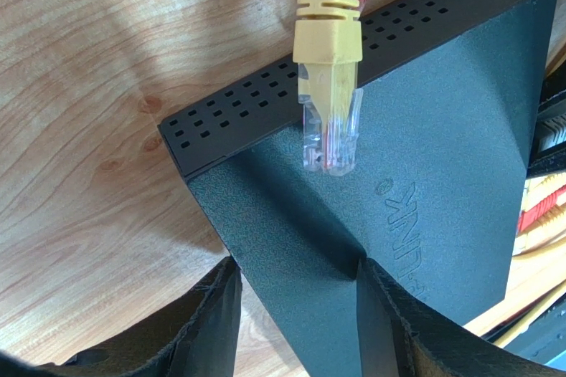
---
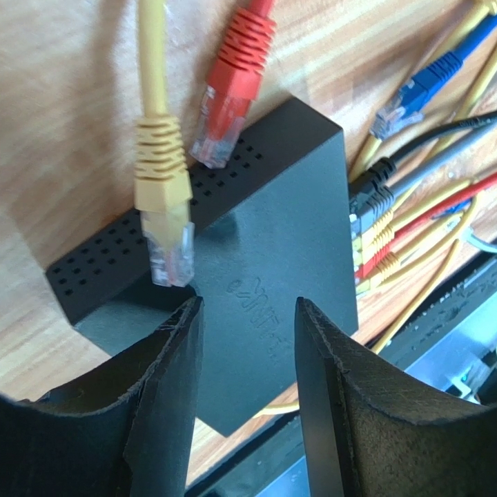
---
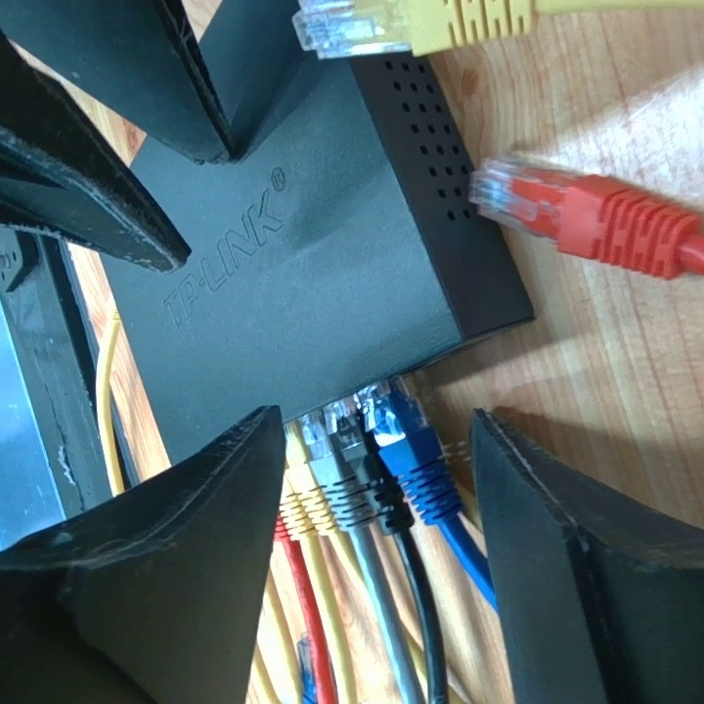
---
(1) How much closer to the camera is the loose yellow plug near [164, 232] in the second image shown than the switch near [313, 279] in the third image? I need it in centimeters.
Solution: 3.6 cm
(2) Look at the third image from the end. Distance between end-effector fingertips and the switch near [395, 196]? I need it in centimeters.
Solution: 3.9 cm
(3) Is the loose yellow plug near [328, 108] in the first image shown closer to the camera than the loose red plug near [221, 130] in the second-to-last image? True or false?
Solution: true
